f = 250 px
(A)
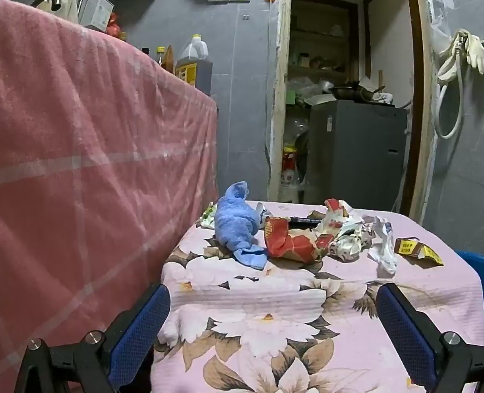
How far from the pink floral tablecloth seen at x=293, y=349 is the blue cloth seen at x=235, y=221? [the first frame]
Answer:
approx 6.8 in
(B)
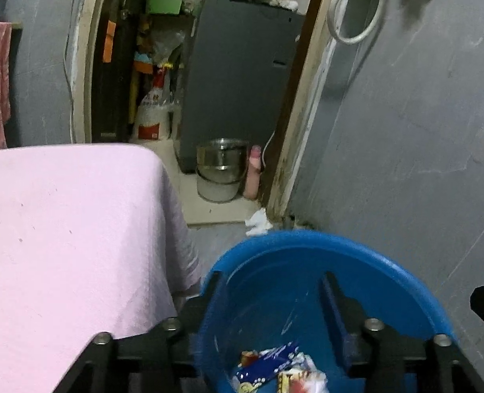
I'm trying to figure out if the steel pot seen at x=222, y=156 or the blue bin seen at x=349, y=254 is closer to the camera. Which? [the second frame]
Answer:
That would be the blue bin.
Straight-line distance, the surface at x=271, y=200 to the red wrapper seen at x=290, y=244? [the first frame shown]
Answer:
~27.2 in
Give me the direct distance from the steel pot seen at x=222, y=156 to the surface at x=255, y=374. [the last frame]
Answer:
That's roughly 29.9 in.
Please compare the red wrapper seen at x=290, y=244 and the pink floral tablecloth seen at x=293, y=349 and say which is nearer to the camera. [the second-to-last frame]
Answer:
The pink floral tablecloth is the nearer one.
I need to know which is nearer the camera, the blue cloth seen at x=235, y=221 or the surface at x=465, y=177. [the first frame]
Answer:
It's the blue cloth seen at x=235, y=221.
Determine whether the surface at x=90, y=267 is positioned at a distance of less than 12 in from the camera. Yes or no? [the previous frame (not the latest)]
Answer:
yes
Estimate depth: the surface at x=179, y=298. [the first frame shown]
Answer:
9.2 in or so.
